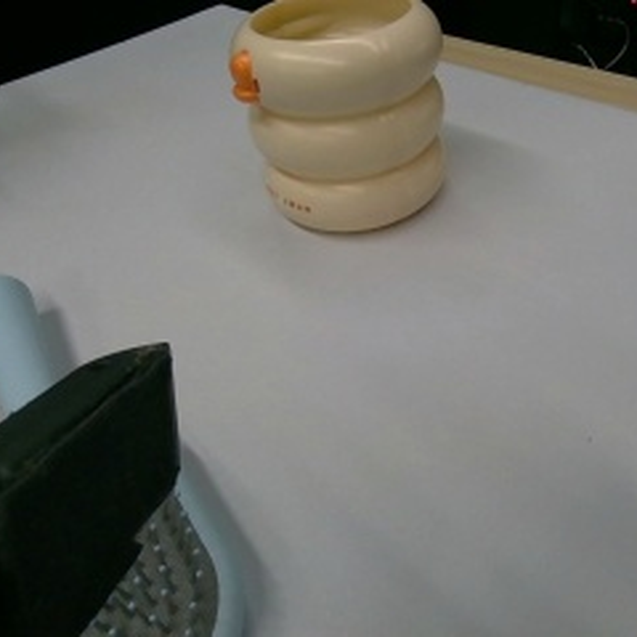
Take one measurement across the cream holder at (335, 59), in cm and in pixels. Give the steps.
Real size ≈ 9.3 cm
Edge pixels: (251, 116), (442, 112)
Apparent size = √((442 - 251)² + (116 - 112)²) = 191 px
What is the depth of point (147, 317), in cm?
27.9
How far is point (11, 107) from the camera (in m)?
0.48
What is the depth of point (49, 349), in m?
0.25
